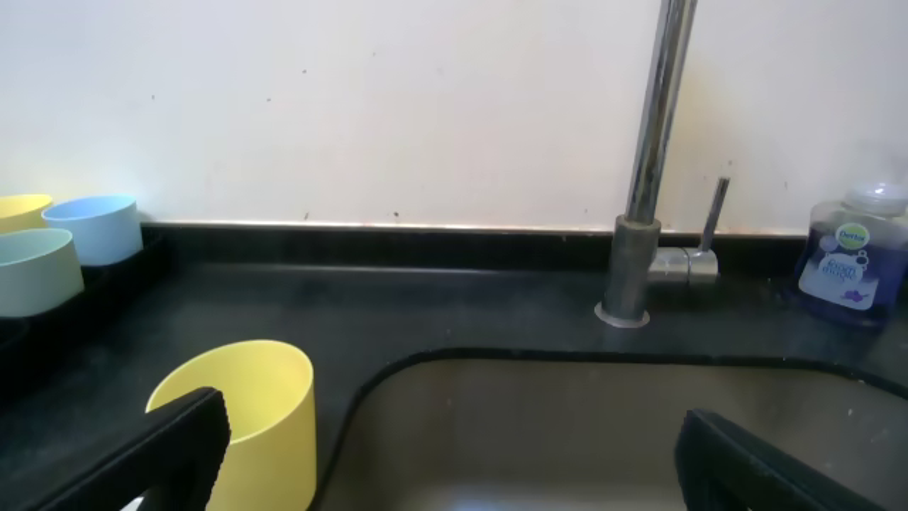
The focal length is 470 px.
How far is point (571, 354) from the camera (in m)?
0.383
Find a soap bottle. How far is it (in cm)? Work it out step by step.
Position in the image: (853, 263)
Edge pixels: (837, 321), (874, 183)
Size in the image = √((874 - 837)² + (321 - 183)²) = 143 px
Actual size ≈ 12.9 cm
Depth = focal length × actual size / size in the image = 470 × 12.9 / 143 = 42.4 cm
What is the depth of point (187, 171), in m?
0.495
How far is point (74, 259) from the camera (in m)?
0.385
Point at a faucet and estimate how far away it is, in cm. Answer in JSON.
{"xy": [644, 263], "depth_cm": 39.5}
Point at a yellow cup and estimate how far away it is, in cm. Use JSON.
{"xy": [257, 369], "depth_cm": 26.1}
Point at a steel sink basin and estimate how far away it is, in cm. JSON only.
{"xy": [484, 435], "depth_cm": 39.3}
